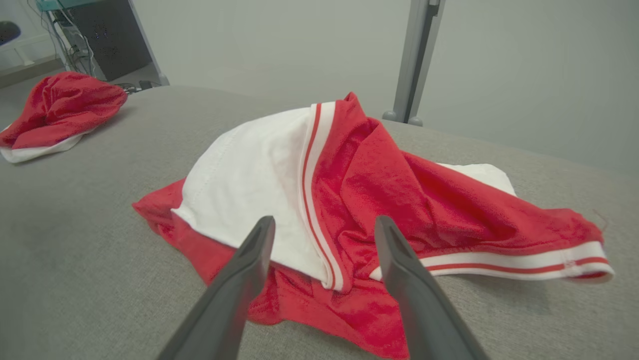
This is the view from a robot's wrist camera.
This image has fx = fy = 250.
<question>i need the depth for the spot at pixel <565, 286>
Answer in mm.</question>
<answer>182 millimeters</answer>
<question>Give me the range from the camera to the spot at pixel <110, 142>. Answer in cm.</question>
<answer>36.2 centimeters</answer>
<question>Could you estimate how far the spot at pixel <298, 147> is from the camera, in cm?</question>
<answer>18.1 centimeters</answer>
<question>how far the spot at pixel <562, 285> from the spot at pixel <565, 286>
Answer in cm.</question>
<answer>0.2 centimeters</answer>
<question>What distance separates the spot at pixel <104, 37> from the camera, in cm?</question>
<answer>163.3 centimeters</answer>
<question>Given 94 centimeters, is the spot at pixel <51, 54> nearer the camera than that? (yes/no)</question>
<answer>no</answer>
